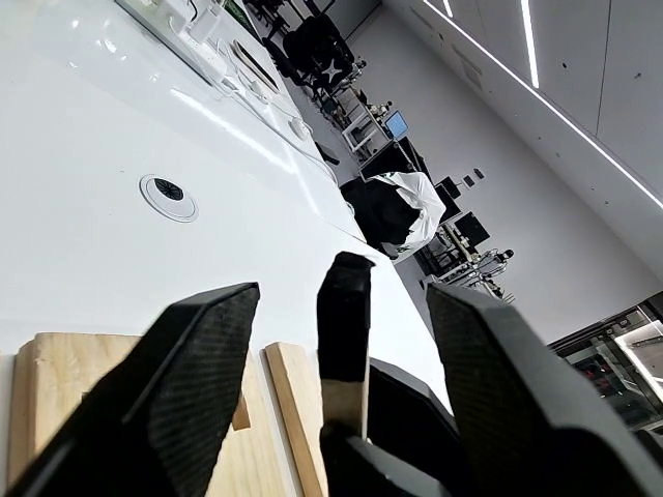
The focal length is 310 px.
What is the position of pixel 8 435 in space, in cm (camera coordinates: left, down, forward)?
(15.5, 7.7, 14.3)

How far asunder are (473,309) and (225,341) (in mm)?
58

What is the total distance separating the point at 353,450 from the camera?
7.7 cm

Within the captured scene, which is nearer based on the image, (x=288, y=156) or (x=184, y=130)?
(x=184, y=130)

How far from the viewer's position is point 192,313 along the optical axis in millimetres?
68

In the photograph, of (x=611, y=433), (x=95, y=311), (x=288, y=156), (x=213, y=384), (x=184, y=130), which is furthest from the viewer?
(x=288, y=156)

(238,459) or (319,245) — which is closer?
(238,459)

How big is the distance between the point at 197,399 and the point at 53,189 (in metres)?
0.261

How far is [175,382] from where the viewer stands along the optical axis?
2.26 inches

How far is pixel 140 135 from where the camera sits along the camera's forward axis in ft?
1.135

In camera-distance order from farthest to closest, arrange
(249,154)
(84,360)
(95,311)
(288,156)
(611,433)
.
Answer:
(288,156) → (249,154) → (95,311) → (84,360) → (611,433)

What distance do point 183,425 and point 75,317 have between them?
190mm

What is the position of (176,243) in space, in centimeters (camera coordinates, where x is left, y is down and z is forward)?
(15.2, -2.6, 29.5)

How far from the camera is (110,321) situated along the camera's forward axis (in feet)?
0.690

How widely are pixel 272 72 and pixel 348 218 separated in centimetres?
66.3

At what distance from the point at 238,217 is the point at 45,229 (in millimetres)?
209

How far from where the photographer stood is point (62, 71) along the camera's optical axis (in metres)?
0.308

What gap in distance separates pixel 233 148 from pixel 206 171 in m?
0.131

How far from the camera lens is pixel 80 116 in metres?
0.294

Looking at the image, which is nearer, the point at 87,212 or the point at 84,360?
the point at 84,360

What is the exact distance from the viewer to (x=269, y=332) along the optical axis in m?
0.326

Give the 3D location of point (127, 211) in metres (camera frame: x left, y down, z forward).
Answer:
(0.183, -0.052, 0.273)

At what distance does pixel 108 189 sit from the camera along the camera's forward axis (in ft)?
0.888
